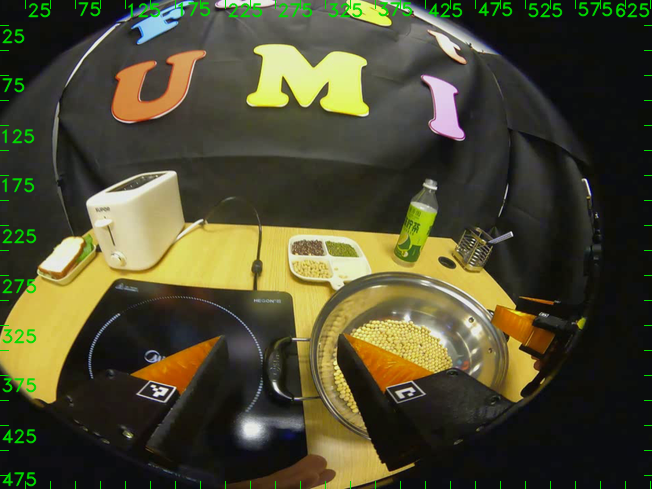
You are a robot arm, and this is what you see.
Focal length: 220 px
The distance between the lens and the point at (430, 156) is 59.8 cm.
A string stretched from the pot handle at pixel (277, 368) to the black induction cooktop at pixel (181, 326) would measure 12.0 cm.
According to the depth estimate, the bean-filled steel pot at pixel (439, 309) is 28.4 cm from the camera.
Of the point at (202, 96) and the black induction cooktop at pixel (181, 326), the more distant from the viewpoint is the point at (202, 96).
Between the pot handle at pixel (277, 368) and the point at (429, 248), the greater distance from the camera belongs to the point at (429, 248).
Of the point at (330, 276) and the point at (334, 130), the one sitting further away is the point at (334, 130).
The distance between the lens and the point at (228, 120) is 44.6 cm.
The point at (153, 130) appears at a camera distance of 38.0 cm.
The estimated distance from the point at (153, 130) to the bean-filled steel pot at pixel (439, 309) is 80.4 cm.
